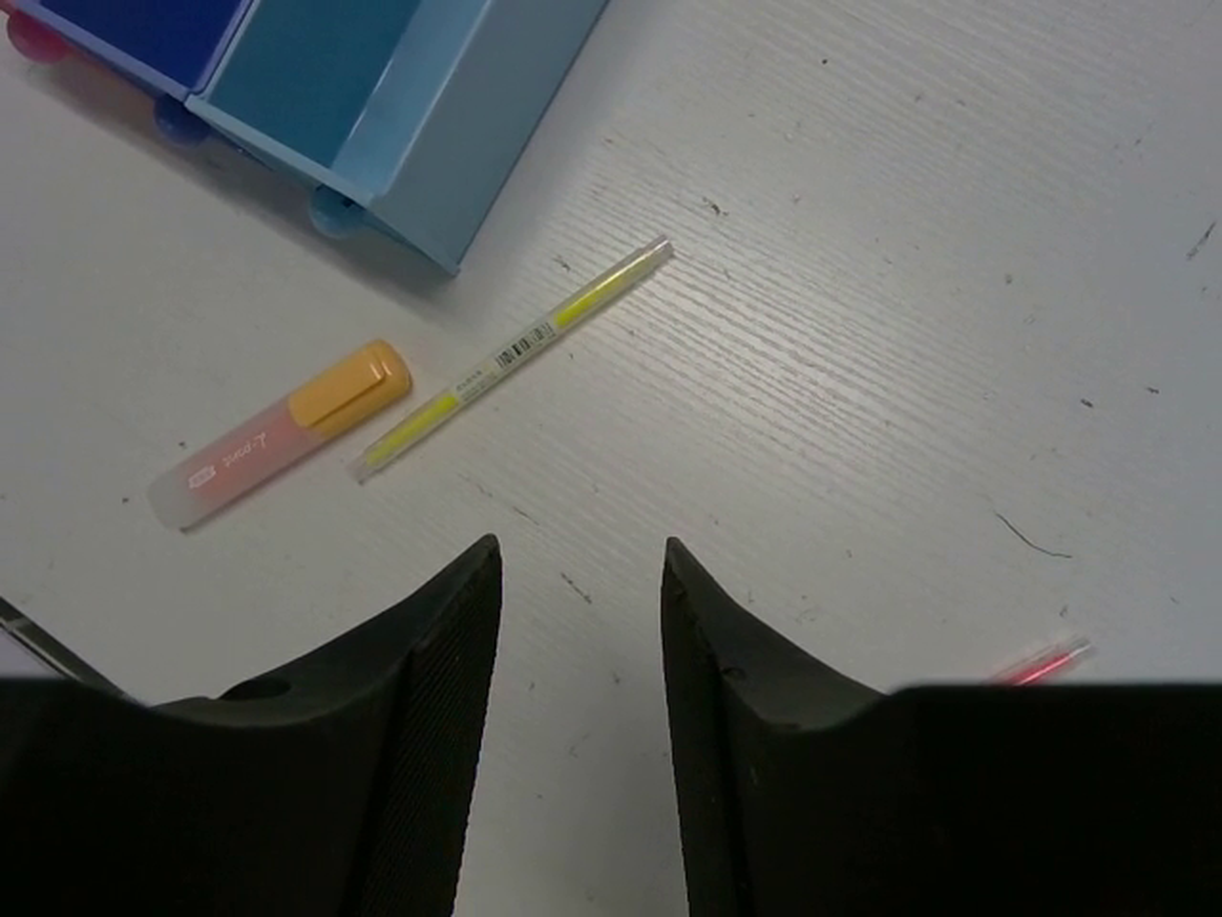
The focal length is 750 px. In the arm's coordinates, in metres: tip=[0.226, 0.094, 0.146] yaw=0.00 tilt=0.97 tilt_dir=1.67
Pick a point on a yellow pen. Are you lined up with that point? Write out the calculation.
Yellow pen: pixel (642, 262)
Spot straight below the gripper: (646, 541)
Gap right in the image ≈ -0.001 m
Gap up in the image ≈ 0.106 m
Image right, in the arm's axes = (cos(yaw), sin(yaw)) = (cos(0.00), sin(0.00)) = (1.000, 0.000)
Image up, in the arm's axes = (-sin(yaw), cos(yaw)) = (0.000, 1.000)
Move = gap right · image right + gap up · image up = -0.001 · (1.000, 0.000) + 0.106 · (0.000, 1.000) = (-0.001, 0.106) m
New position = tip + move = (0.226, 0.094) + (-0.001, 0.106) = (0.225, 0.200) m
Length of the move = √((-0.001)² + 0.106²) = 0.106 m
Lined up (within 0.02 m)? 0.106 ≥ 0.02, so no
